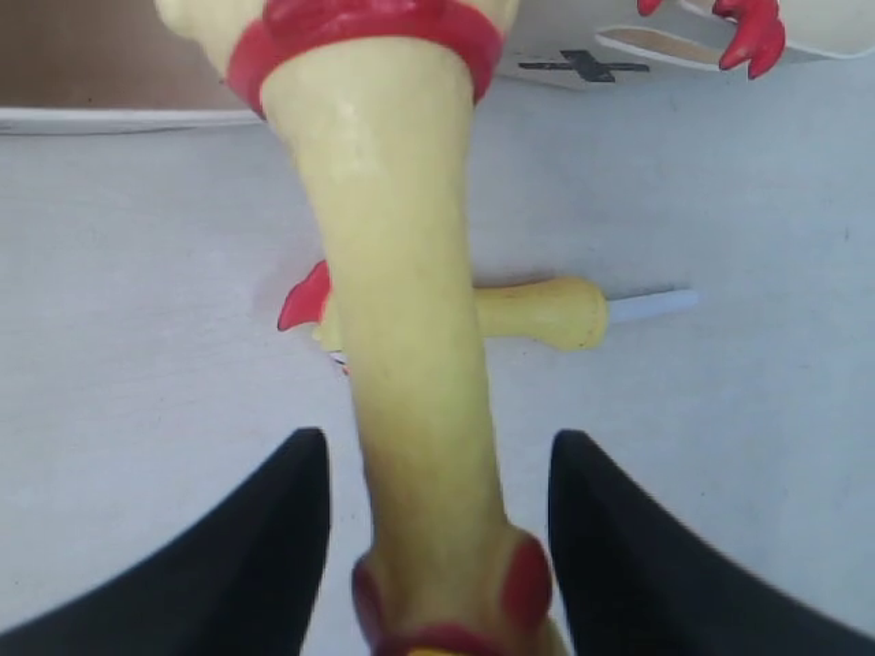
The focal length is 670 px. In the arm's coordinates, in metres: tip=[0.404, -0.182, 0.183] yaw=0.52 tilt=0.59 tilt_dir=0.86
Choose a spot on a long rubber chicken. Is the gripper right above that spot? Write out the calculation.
Long rubber chicken: pixel (369, 88)
Spot straight below the gripper: (190, 306)
Gap right in the image ≈ -0.022 m (measured in the arm's xy plane; from this camera angle, the point appears right of the landing spot)
Gap up in the image ≈ 0.063 m
Image right, in the arm's axes = (cos(yaw), sin(yaw)) = (cos(0.52), sin(0.52)) = (0.868, 0.497)
Image up, in the arm's axes = (-sin(yaw), cos(yaw)) = (-0.497, 0.868)
Move = gap right × image right + gap up × image up = -0.022 × (0.868, 0.497) + 0.063 × (-0.497, 0.868) = (-0.050, 0.044) m
New position = tip + move = (0.404, -0.182) + (-0.050, 0.044) = (0.354, -0.138) m
Length of the move = √((-0.050)² + 0.044²) = 0.067 m
Lined up (within 0.02 m)? 0.067 ≥ 0.02, so no
